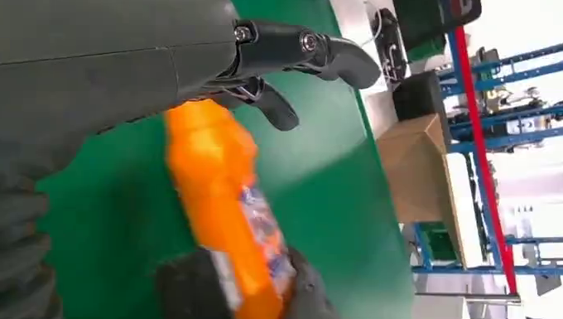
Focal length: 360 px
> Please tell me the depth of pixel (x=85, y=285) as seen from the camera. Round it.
approx. 0.22 m
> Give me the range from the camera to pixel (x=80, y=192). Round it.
approx. 0.23 m
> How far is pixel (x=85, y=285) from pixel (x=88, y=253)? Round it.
approx. 0.02 m
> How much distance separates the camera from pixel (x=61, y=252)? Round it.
approx. 0.22 m
